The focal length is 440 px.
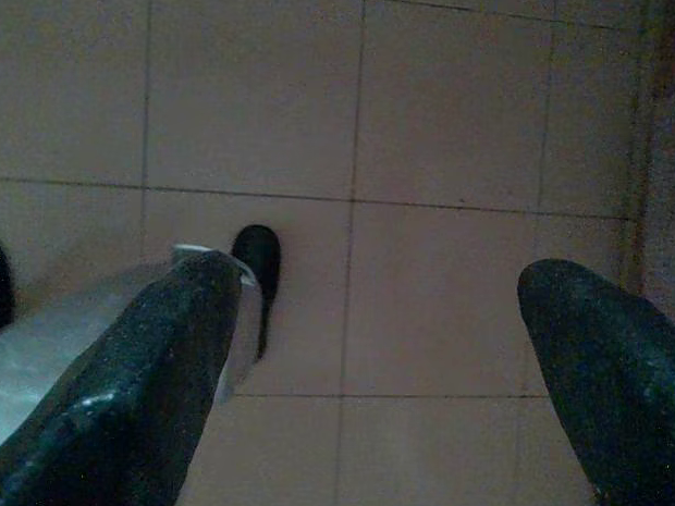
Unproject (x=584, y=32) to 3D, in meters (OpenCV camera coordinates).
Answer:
(0.389, -0.348, 0.677)

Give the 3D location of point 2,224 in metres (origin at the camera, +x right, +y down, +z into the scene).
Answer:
(-0.454, -0.038, 0.593)

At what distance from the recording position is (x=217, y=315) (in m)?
0.084

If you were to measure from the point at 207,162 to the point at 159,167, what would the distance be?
66mm

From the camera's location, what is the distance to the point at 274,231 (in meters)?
0.643

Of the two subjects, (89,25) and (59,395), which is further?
(89,25)

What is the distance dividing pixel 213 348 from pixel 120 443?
28mm

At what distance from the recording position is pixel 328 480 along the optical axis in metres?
0.690

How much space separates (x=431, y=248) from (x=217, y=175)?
13.27 inches

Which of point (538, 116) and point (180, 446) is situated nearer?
point (180, 446)

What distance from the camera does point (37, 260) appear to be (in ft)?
1.974

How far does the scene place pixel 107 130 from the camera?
1.969 ft

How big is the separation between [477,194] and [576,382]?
63.4cm

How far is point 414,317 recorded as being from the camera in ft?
2.232

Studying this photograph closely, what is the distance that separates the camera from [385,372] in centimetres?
68.4

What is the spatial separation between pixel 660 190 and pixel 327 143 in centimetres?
48.4

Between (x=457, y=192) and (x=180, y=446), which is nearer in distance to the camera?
(x=180, y=446)

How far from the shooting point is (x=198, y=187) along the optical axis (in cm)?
62.3

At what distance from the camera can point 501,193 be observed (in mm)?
678

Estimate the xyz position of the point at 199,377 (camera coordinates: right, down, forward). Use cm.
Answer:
(-2.4, 2.2, 7.6)
